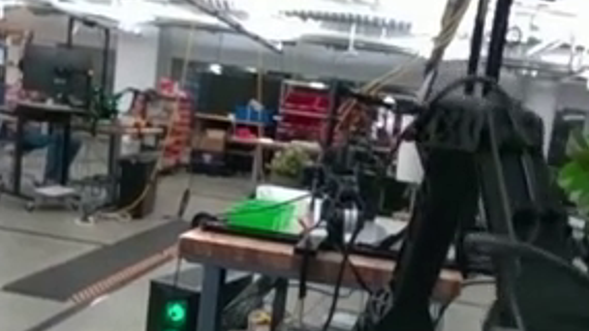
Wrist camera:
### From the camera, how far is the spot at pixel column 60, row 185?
Looks like 18.8 feet.

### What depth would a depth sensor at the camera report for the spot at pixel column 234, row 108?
18.5 feet from the camera.

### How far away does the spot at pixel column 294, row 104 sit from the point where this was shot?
That's 18.1 feet.

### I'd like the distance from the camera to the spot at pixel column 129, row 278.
About 13.6 feet.

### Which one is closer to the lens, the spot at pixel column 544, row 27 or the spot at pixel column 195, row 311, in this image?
The spot at pixel column 195, row 311, it seems.

